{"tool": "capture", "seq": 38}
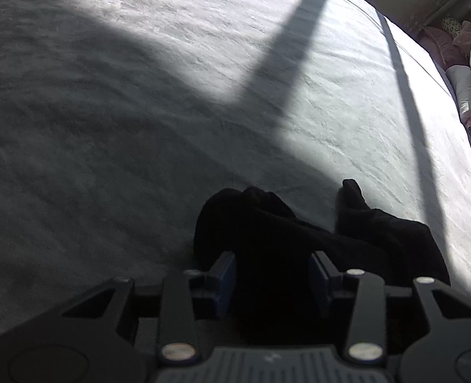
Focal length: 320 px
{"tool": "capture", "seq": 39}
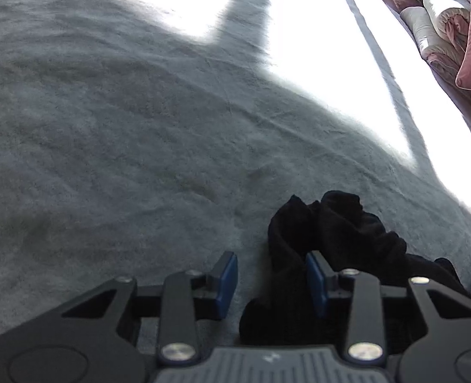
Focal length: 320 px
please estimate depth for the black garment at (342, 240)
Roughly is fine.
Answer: 17 cm
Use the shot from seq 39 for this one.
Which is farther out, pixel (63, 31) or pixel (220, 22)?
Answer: pixel (220, 22)
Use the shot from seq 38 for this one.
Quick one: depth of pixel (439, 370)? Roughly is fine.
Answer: 5 cm
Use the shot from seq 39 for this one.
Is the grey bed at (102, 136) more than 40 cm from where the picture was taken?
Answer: no
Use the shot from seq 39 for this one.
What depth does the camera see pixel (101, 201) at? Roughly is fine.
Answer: 15 cm
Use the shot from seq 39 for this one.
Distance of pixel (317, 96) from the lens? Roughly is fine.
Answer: 32 cm
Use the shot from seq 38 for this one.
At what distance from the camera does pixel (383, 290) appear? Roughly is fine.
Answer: 8 cm
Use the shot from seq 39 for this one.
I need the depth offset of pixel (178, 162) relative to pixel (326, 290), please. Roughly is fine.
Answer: 9 cm
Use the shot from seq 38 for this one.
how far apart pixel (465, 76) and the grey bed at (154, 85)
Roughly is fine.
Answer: 123 cm
